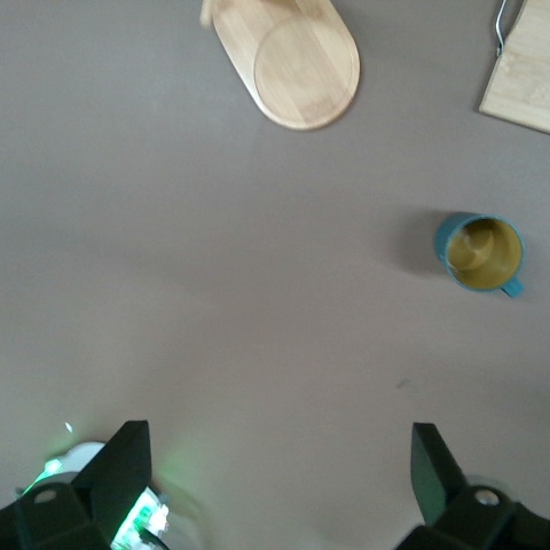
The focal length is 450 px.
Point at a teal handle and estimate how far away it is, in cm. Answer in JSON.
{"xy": [515, 292], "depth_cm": 55.2}
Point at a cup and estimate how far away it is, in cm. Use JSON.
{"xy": [479, 246], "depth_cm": 55.6}
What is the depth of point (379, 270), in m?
0.58
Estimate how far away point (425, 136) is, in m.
0.54
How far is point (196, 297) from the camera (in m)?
0.62
